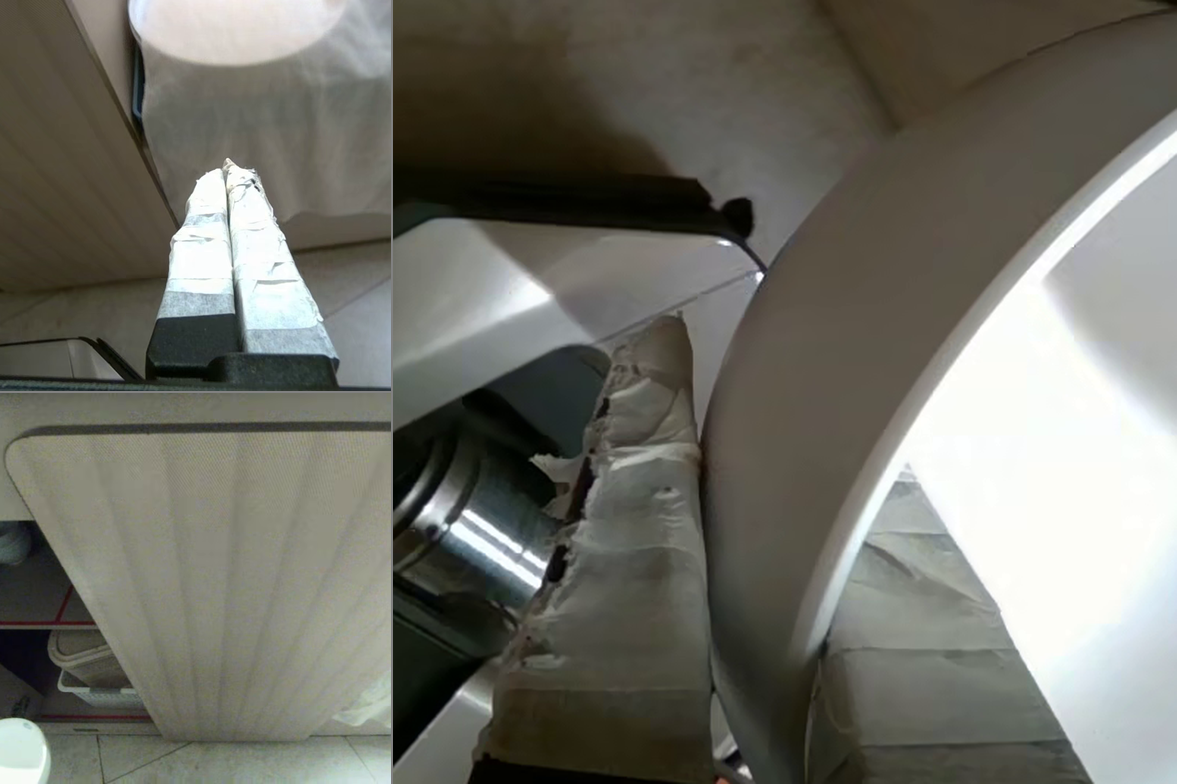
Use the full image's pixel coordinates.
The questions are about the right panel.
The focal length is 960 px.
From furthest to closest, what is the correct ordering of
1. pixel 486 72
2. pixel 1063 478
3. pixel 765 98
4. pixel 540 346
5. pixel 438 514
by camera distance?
1. pixel 765 98
2. pixel 486 72
3. pixel 438 514
4. pixel 540 346
5. pixel 1063 478

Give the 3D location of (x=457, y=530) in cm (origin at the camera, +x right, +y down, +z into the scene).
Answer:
(-19.6, 8.3, 55.4)

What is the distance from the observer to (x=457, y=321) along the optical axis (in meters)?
0.431

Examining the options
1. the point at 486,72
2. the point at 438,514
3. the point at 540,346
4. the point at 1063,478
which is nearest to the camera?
the point at 1063,478

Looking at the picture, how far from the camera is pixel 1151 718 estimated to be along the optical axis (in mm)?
144

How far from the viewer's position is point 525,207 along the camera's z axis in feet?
1.440

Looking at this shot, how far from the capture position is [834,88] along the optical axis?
2.420 feet

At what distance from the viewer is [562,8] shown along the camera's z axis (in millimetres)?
625

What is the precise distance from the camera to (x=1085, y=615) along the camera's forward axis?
14.9 centimetres

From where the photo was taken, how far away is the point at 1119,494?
0.150 m

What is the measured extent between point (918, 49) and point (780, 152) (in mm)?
192

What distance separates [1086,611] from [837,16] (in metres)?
0.588

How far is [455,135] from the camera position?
24.98 inches

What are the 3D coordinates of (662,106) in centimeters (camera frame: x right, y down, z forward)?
(-8.9, -20.5, 68.9)

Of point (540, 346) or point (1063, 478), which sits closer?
point (1063, 478)

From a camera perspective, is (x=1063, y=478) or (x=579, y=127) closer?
(x=1063, y=478)

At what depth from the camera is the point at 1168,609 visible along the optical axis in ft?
0.489

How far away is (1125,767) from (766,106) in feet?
2.101

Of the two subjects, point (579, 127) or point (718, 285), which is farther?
point (579, 127)

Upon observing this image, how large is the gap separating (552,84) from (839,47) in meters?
0.216

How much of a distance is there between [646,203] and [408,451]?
0.193m

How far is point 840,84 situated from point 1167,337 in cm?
63.8

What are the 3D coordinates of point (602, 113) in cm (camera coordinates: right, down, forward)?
(-13.0, -19.7, 67.3)
